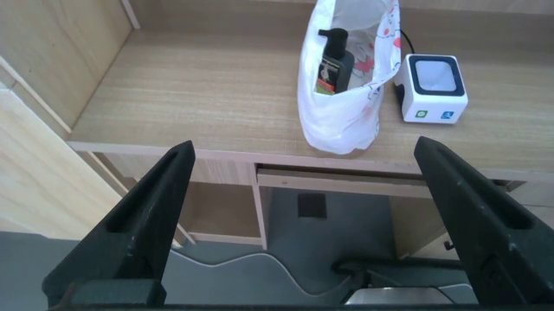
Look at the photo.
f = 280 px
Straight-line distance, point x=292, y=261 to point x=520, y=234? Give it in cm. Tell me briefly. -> Point x=520, y=234 lies at a distance from point x=292, y=261 of about 98.0 centimeters.
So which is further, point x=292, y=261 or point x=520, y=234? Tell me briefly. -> Looking at point x=292, y=261 and point x=520, y=234, the one further back is point x=292, y=261.
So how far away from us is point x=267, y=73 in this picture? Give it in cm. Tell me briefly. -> From the lens, point x=267, y=73 is about 55.0 centimeters away.
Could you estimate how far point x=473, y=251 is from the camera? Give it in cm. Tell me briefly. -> The distance between the lens and point x=473, y=251 is 9.0 centimeters.
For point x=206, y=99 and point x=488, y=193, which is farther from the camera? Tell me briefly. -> As for point x=206, y=99 and point x=488, y=193, the farther away is point x=206, y=99.
